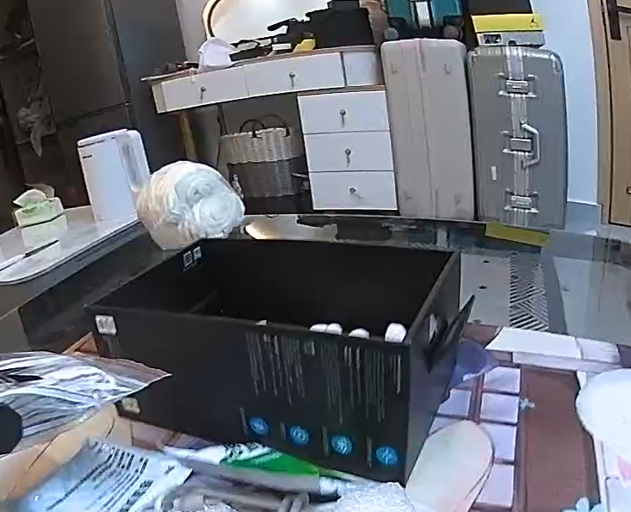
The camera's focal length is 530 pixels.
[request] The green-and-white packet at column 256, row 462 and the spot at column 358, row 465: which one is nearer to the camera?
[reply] the green-and-white packet at column 256, row 462
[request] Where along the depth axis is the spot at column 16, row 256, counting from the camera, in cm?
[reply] 113.2 cm
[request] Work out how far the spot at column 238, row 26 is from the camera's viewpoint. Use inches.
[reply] 94.2 in
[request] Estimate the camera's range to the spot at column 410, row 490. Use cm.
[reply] 21.8 cm
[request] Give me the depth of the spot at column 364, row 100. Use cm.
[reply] 197.0 cm
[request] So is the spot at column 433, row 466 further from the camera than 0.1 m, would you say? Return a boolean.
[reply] true
